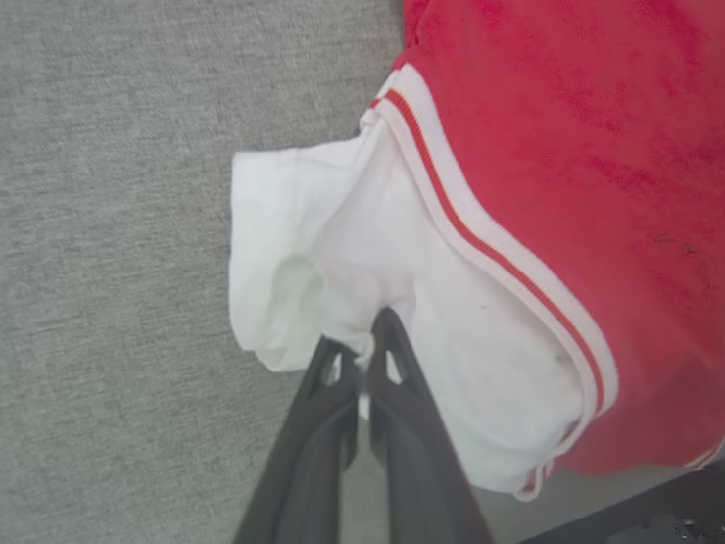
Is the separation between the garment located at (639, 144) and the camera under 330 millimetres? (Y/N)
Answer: Y
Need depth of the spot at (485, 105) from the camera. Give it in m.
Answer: 0.152 metres
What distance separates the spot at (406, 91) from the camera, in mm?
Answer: 141 millimetres
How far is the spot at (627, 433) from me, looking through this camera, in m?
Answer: 0.166 metres
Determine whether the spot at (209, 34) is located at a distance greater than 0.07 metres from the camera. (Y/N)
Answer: Y
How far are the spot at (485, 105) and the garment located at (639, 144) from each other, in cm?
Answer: 5.9 centimetres
